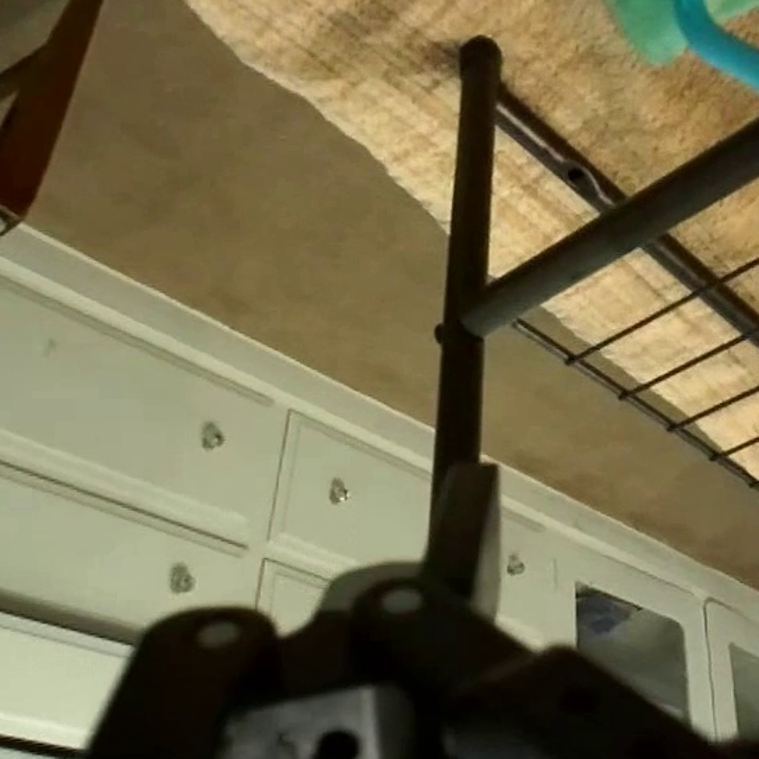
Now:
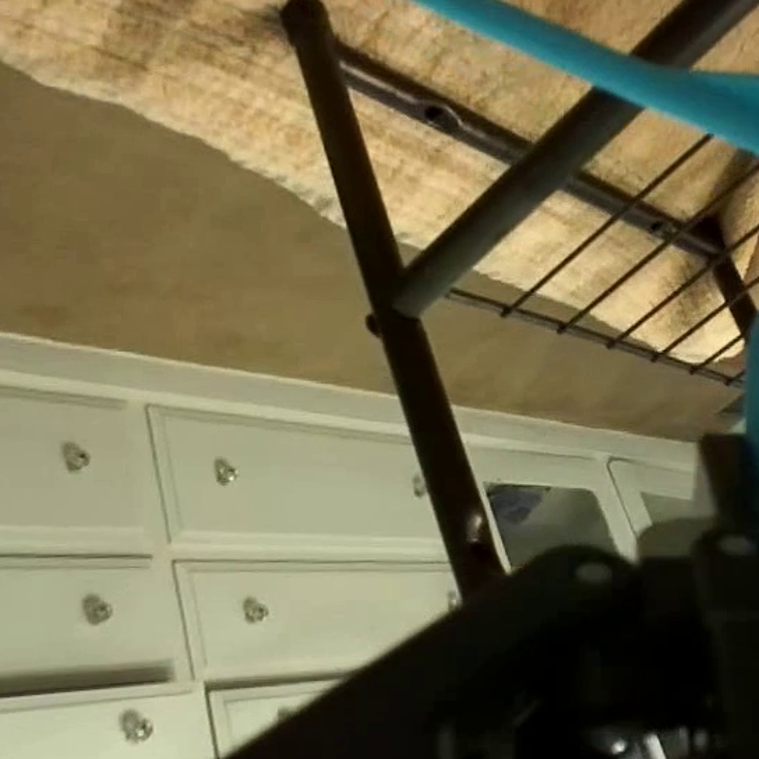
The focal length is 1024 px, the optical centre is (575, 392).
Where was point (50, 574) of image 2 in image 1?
[154, 534]
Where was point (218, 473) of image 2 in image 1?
[332, 491]
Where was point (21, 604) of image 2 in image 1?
[118, 554]
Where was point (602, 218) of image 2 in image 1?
[719, 325]
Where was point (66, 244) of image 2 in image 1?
[266, 245]
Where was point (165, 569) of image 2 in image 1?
[255, 564]
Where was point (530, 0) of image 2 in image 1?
[693, 95]
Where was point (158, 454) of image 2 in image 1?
[284, 456]
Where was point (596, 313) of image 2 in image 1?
[701, 423]
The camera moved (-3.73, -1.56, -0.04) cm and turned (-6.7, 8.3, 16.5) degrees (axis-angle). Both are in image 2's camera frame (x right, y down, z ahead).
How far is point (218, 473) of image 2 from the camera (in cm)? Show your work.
In image 1: (332, 491)
Lens distortion: small
With the camera's turn undone = (332, 491) rotated by (6.7, -8.3, -16.5) degrees = (196, 463)
Disparity in x = 196 - 218 = -22 px
Pixels from centre = 196 - 575 = -379 px
Depth = (focal length · move right - pixels from centre · move ahead) / disparity = (1024 · (-3.73) - (-379) · (-0.04)) / (-22) = (-3819.52 - 15.16) / (-22) = -3834.68 / (-22) = 174.3 cm
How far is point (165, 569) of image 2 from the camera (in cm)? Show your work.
In image 1: (255, 564)
Lens distortion: small
With the camera's turn undone = (255, 564) rotated by (6.7, -8.3, -16.5) degrees = (141, 558)
Disparity in x = 141 - 165 = -24 px
Pixels from centre = 141 - 575 = -434 px
Depth = (focal length · move right - pixels from centre · move ahead) / disparity = (1024 · (-3.73) - (-434) · (-0.04)) / (-24) = (-3819.52 - 17.36) / (-24) = -3836.88 / (-24) = 159.9 cm
